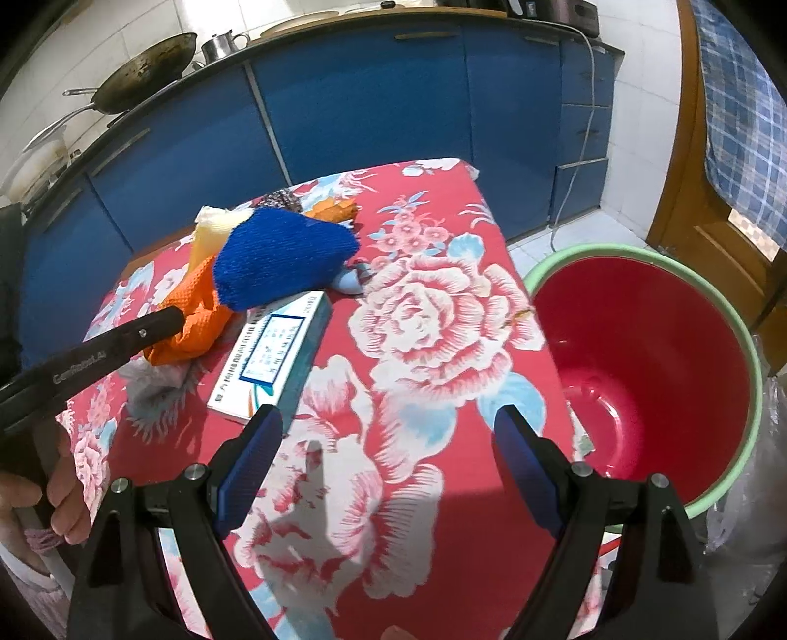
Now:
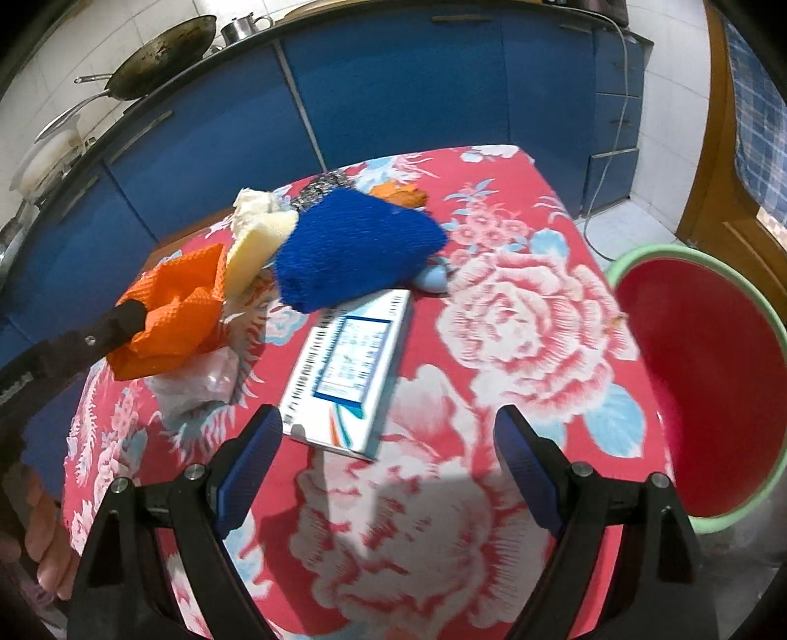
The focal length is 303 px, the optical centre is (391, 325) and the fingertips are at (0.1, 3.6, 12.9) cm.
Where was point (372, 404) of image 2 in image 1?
[281, 384]
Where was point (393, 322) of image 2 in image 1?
[306, 318]
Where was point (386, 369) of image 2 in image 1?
[295, 356]
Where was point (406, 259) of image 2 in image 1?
[319, 264]
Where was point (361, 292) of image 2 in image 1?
[284, 293]
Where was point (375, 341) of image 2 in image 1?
[290, 334]
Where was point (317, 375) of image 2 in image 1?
[244, 362]
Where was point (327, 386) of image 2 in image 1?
[250, 370]
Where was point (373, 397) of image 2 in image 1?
[282, 379]
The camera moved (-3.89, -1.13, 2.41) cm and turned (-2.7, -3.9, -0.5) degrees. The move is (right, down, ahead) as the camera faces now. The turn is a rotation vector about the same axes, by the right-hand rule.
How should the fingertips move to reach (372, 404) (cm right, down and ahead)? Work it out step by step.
In image 1: (281, 384)
Lens distortion: too large to triangulate
Depth by eye ≈ 12.8 cm
Right of the camera = (x − centre x) × depth / focal length = (372 − 391) × 12.8 / 303 = -0.8 cm
Down from the camera = (y − centre y) × depth / focal length = (404 − 325) × 12.8 / 303 = 3.3 cm
Offset = (right, down, depth) − fingertips = (-0.8, 3.3, 12.8) − (0.1, 3.6, 12.9) = (-0.9, -0.3, -0.1) cm
Would the fingertips close on that exact spot? yes
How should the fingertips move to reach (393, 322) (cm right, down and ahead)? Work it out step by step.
In image 1: (306, 318)
Lens distortion: small
Without the rotation = (306, 318) rotated by (2.7, 3.9, 0.5) degrees = (328, 303)
Disparity in x = 328 − 393 = -65 px
Pixels from centre = 328 − 391 = -63 px
Depth = (focal length × move right − pixels from centre × move ahead) / disparity = (303 × (-3.89) − (-63) × 2.41) / (-65) = (-1178.67 − (-151.83)) / (-65) = -1026.84 / (-65) = 15.8 cm
Right of the camera = (x − centre x) × depth / focal length = (393 − 391) × 15.8 / 303 = 0.1 cm
Down from the camera = (y − centre y) × depth / focal length = (322 − 325) × 15.8 / 303 = -0.2 cm
Offset = (right, down, depth) − fingertips = (0.1, -0.2, 15.8) − (0.1, 3.6, 12.9) = (0.0, -3.8, 2.9) cm
Would the fingertips close on that exact spot? no
